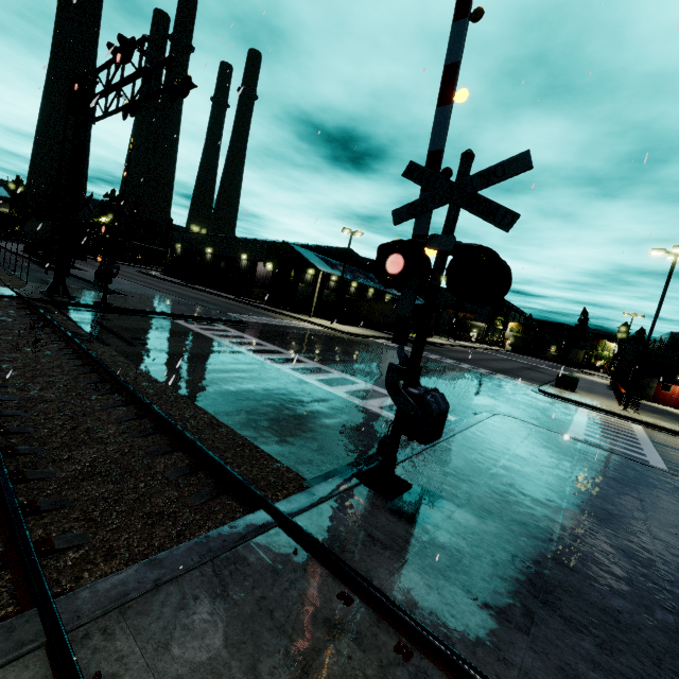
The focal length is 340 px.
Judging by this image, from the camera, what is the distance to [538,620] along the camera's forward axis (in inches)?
136

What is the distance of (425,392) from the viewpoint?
16.0 ft

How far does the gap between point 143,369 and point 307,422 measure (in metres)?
4.72

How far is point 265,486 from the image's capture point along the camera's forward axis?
15.8 feet

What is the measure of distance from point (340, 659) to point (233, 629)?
858mm

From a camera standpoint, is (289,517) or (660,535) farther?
(660,535)

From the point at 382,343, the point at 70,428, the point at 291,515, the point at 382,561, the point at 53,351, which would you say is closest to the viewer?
the point at 382,561

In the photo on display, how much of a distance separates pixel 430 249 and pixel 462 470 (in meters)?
4.34

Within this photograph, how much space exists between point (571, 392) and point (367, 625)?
89.9 feet

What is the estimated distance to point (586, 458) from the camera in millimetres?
9305

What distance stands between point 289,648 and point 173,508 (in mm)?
2111

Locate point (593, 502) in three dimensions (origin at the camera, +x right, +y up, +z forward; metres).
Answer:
(4.94, -3.16, 6.59)

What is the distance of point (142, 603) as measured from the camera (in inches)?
107

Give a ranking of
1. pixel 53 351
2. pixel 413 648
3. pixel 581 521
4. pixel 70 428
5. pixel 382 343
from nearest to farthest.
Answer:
pixel 413 648
pixel 70 428
pixel 581 521
pixel 53 351
pixel 382 343

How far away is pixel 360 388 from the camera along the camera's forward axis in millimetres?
12391

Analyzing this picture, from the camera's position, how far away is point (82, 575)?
2922 millimetres

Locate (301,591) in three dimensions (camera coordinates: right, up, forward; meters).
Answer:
(-0.35, -2.34, 3.15)

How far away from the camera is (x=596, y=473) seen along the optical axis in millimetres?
8297

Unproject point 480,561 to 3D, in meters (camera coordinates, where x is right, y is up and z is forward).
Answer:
(1.71, -2.70, 4.12)

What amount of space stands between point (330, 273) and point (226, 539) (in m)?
36.3

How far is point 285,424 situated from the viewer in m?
7.58

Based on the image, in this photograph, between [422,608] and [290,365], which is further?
[290,365]

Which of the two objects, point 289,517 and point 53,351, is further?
point 53,351
